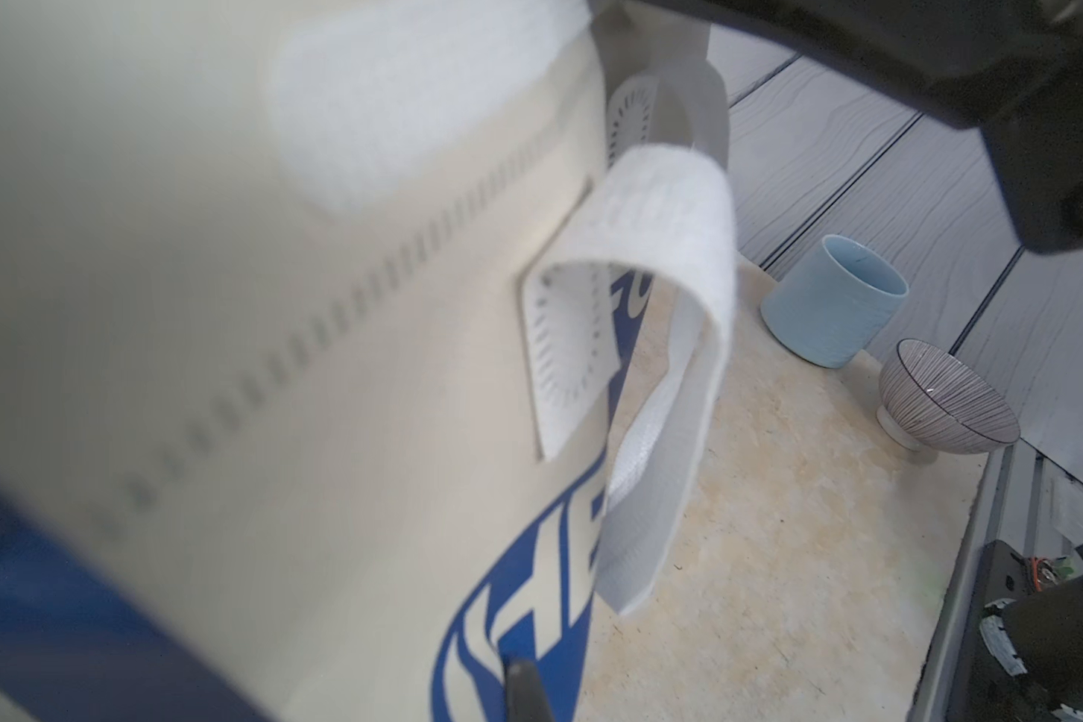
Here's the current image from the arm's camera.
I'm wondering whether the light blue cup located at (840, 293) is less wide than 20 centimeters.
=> yes
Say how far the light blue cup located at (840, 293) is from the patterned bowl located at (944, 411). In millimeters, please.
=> 122 millimeters
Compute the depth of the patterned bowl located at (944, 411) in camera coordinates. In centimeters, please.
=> 41.2 centimeters
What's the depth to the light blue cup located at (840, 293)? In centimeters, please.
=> 46.1 centimeters
